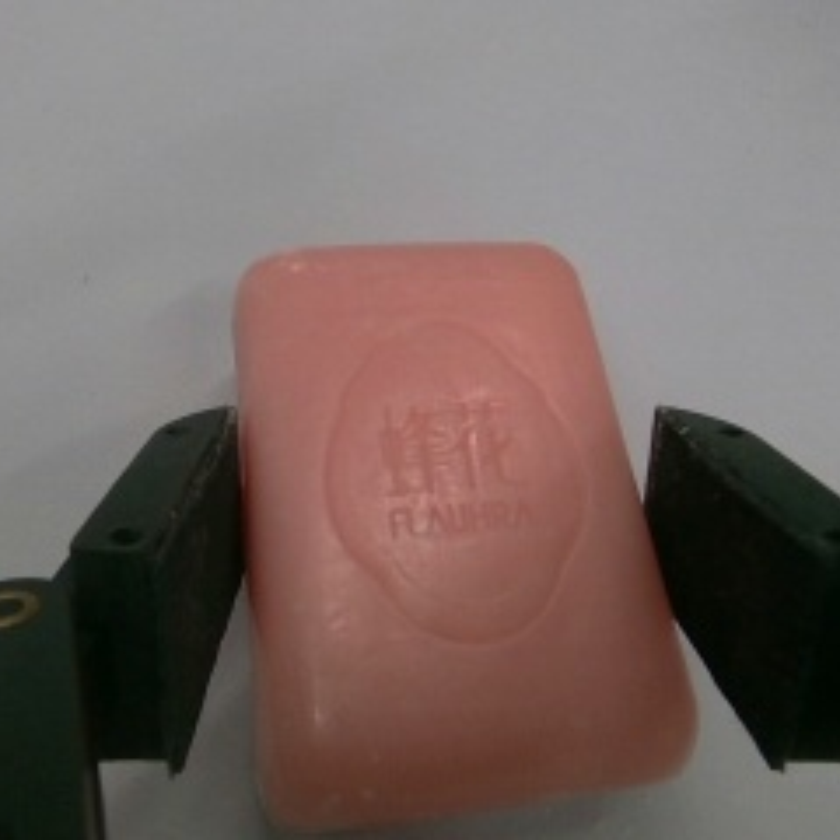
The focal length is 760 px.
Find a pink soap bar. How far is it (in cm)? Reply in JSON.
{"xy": [474, 680], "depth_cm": 7.9}
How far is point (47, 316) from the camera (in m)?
0.133
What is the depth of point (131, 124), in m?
0.153
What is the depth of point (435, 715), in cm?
7.7
